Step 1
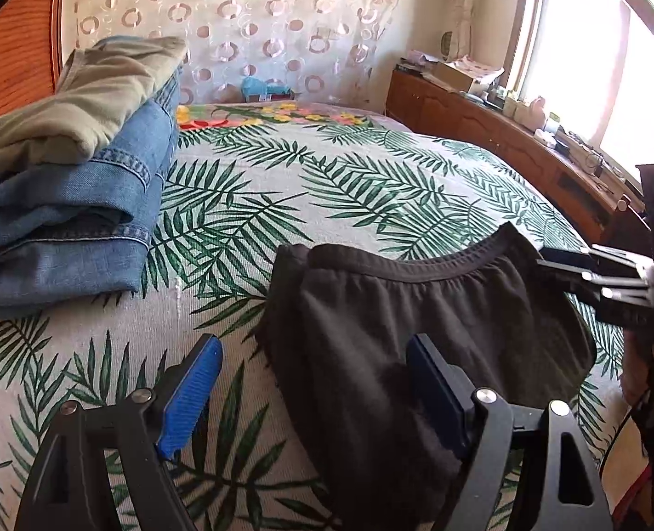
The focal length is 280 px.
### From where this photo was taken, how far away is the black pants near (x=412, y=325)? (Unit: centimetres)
13.3 centimetres

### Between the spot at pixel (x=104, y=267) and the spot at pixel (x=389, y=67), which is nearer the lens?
the spot at pixel (x=104, y=267)

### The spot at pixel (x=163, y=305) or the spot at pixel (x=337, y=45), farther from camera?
the spot at pixel (x=337, y=45)

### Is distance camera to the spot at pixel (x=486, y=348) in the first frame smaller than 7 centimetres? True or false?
false

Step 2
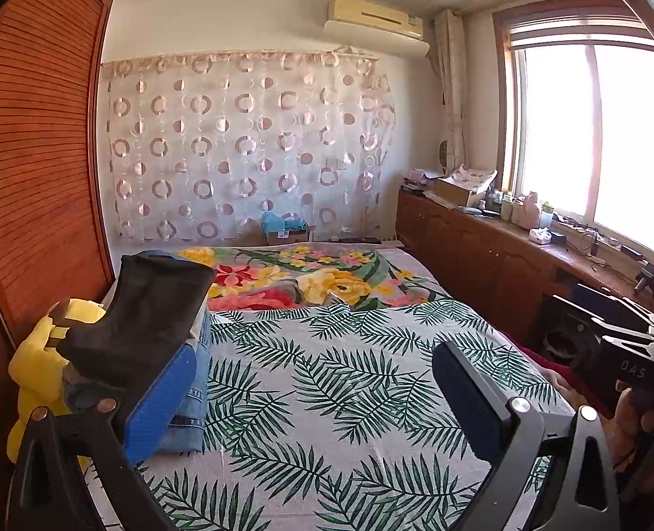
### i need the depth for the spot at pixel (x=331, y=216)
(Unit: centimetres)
217.0 centimetres

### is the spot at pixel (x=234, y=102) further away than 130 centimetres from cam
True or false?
true

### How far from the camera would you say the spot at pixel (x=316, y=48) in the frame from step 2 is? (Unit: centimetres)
163.3 centimetres

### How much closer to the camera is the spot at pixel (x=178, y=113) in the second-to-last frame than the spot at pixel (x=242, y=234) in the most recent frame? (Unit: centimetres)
109.1 centimetres

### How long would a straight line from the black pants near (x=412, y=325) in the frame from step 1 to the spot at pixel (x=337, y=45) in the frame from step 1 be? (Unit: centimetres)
204.5 centimetres

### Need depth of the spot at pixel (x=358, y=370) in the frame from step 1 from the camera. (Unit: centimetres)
10.7 centimetres

